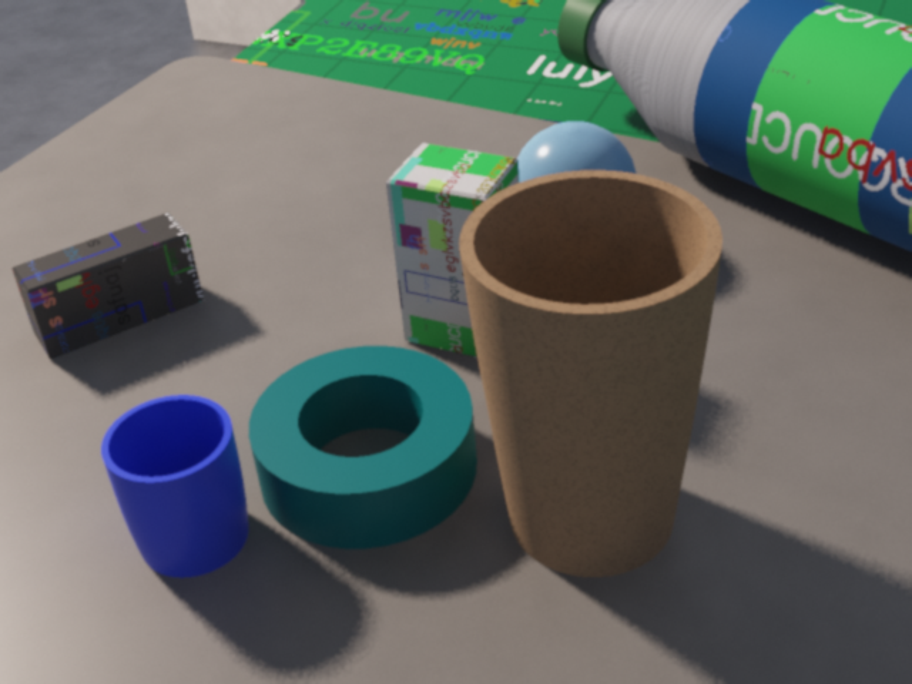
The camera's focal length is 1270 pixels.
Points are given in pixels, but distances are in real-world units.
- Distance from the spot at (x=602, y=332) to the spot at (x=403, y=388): 0.097 metres
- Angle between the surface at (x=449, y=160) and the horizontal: 0°
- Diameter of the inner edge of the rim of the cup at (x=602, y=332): 0.049 metres
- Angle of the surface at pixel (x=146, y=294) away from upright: 0°
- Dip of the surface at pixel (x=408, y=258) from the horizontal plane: 90°
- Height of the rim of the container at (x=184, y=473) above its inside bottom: 0.032 metres
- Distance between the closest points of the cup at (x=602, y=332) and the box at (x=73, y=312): 0.129 metres
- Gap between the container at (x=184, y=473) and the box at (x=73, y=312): 0.079 metres
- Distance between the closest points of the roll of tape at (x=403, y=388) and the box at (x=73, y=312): 0.070 metres
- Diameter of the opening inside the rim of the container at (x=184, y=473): 0.027 metres
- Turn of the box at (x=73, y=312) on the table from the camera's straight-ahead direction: 61°
